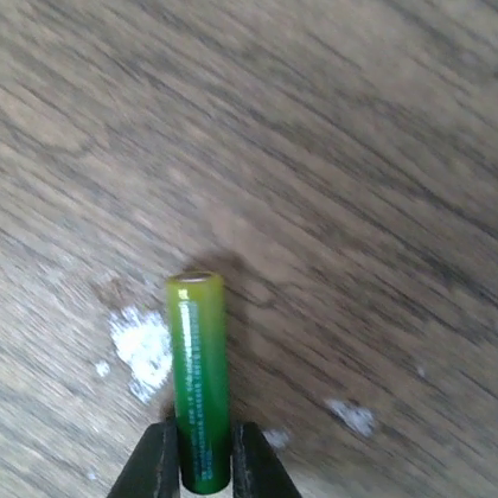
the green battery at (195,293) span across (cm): 1.0
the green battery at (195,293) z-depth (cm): 8.2
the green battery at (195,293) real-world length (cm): 4.4
